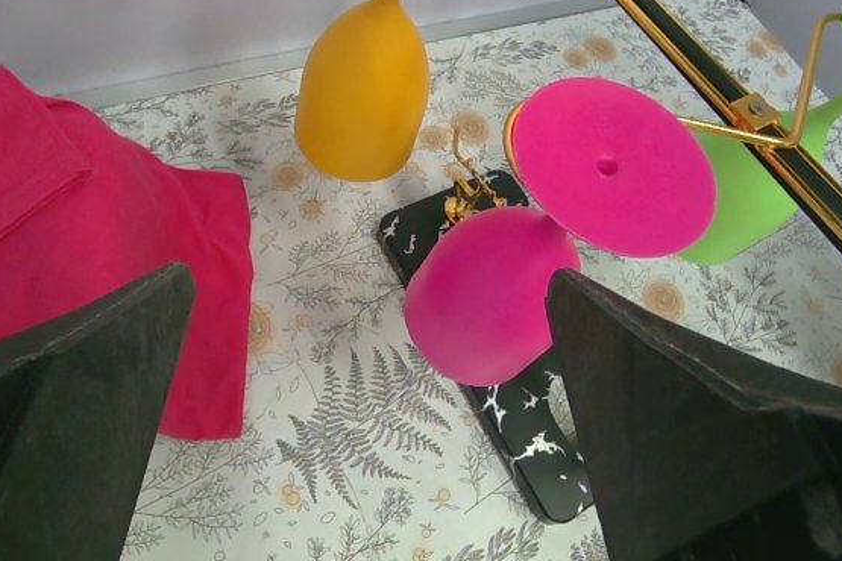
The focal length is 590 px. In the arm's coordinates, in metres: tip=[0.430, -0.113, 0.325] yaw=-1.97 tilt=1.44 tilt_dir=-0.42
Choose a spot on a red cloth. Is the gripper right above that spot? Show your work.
Red cloth: at (28, 211)
Where the gripper would land: (280, 465)
Error right in the image ~ -0.162 m
Error up in the image ~ 0.112 m
Image right, in the arm's axes = (cos(yaw), sin(yaw)) = (cos(-1.97), sin(-1.97)) = (-0.389, -0.921)
Image up, in the arm's axes = (-sin(yaw), cos(yaw)) = (0.921, -0.389)
Move = error right * image right + error up * image up = -0.162 * (-0.389, -0.921) + 0.112 * (0.921, -0.389) = (0.166, 0.106) m
New position = tip + move = (0.430, -0.113) + (0.166, 0.106) = (0.596, -0.007) m
Distance to move = sqrt(0.166**2 + 0.106**2) = 0.197 m
Lined up (within 0.02 m)? 0.197 >= 0.02, so no
